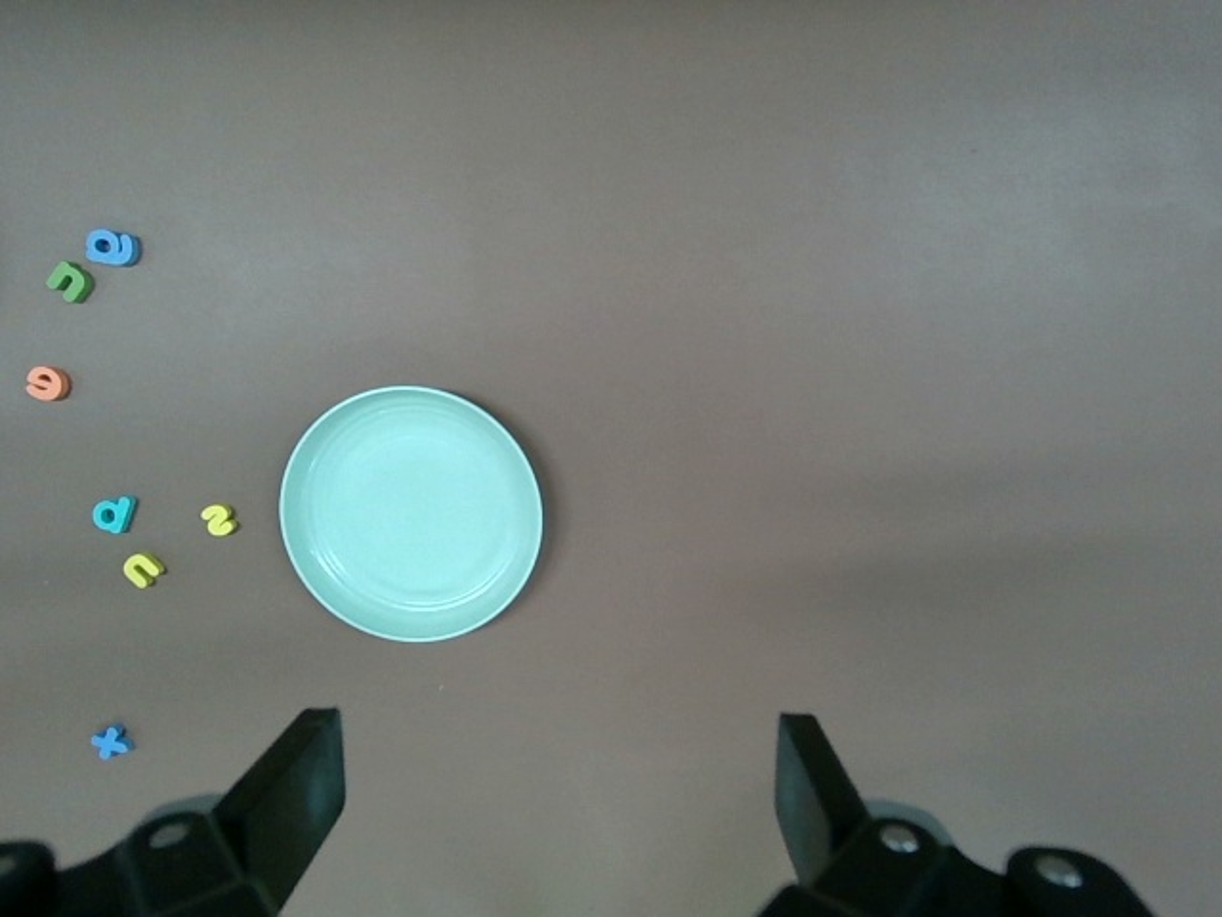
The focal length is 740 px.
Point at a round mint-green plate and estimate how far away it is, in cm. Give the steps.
Pixel: (409, 491)
Edges: (281, 513), (541, 513)
Size in the image = 541 - 281 = 260 px
Physical size ≈ 19.8 cm
Depth = focal length * physical size / size in the image = 740 * 19.8 / 260 = 56.4 cm
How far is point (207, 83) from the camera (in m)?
0.528
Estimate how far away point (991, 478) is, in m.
0.581
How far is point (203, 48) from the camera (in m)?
0.524
